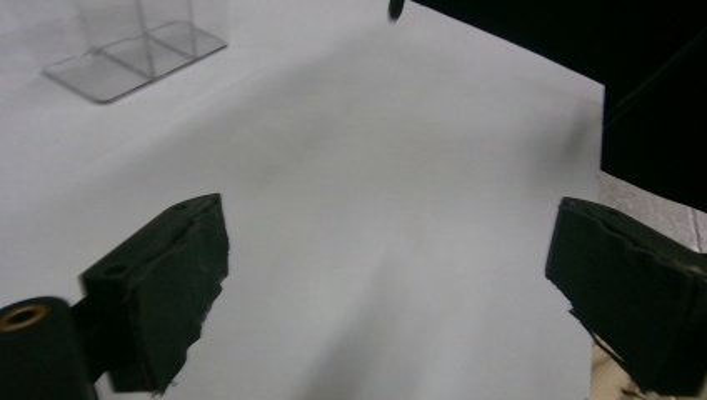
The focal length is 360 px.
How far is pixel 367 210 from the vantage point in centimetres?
22.6

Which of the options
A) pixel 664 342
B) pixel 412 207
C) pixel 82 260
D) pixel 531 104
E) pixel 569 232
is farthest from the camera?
pixel 531 104

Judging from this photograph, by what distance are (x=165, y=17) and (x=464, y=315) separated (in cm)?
27.1

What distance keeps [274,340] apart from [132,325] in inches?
4.26

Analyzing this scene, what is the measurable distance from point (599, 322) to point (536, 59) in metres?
0.468

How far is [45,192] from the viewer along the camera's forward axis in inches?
7.33

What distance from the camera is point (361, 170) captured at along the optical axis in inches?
9.79

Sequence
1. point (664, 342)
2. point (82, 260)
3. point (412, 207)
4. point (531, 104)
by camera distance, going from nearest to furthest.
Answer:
point (664, 342) < point (82, 260) < point (412, 207) < point (531, 104)

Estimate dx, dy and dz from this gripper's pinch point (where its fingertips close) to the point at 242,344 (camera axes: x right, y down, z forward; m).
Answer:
(-0.058, 0.056, 0.045)

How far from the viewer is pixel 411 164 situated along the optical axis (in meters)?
0.265

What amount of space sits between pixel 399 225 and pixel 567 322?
109mm

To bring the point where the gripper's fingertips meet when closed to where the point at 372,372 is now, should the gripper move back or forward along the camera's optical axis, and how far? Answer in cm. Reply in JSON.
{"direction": "forward", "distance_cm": 4.9}

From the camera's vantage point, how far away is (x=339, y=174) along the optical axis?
242 millimetres

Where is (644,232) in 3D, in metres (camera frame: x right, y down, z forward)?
(0.059, 0.006, 0.072)

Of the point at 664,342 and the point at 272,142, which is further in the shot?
the point at 272,142

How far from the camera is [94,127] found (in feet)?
0.730

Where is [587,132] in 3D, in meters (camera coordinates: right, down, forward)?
(0.233, -0.068, 0.358)

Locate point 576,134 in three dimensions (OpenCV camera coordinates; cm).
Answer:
(21.6, -6.5, 34.9)

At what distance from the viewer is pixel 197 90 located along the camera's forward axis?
267mm

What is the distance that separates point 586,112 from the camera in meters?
0.387

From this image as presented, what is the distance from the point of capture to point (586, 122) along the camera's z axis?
1.220 ft

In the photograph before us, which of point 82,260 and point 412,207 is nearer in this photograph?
point 82,260

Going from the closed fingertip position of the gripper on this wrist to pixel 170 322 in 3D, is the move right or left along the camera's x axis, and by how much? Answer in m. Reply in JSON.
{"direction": "left", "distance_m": 0.046}

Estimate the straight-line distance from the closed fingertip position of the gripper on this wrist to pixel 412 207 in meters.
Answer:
0.126

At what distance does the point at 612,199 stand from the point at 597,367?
4.889 ft

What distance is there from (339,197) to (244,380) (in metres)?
0.116

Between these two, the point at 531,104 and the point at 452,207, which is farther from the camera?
the point at 531,104
